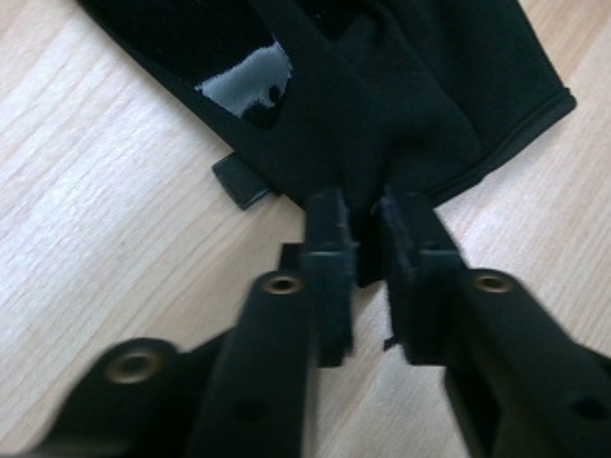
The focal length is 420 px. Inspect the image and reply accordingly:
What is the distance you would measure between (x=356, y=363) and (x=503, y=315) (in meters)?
0.054

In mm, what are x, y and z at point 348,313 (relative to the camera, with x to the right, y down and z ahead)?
(8, 16, 79)

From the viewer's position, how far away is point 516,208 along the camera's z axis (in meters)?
0.119

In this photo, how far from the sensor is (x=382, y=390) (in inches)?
4.24

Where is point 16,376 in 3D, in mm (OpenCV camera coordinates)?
(-66, 34, 99)

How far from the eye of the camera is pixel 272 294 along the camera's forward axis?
7.0cm

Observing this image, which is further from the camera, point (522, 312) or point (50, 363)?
point (50, 363)

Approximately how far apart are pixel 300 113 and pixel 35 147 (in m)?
0.067

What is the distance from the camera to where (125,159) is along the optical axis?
10.9cm

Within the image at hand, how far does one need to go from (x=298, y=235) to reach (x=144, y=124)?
0.163 feet

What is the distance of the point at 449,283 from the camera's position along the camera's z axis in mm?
74

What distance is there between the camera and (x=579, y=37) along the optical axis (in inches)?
5.15

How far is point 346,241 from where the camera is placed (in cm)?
7.9

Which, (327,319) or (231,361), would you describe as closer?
(231,361)

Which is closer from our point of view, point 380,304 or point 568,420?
point 568,420

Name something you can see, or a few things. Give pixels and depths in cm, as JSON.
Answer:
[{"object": "glove", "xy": [388, 86], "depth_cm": 10.4}]

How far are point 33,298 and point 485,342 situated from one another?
100mm

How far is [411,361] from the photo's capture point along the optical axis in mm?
80
